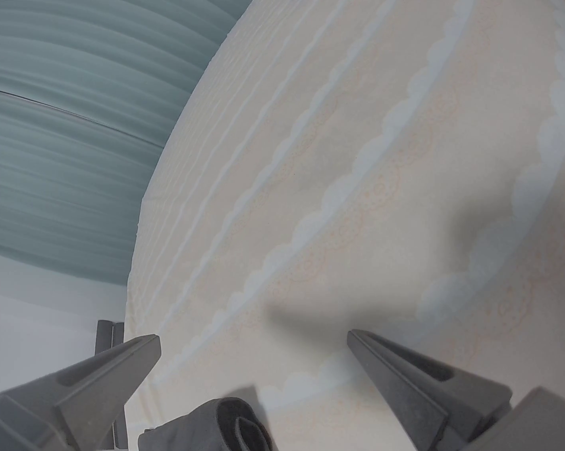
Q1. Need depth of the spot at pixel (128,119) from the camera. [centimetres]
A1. 101 centimetres

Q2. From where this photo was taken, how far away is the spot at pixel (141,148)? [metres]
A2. 1.16 metres

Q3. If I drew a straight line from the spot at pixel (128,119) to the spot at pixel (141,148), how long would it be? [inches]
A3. 9 inches

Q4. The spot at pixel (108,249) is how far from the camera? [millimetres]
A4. 1477 millimetres

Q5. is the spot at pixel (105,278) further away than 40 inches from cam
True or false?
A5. true

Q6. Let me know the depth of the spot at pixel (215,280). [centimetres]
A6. 19 centimetres

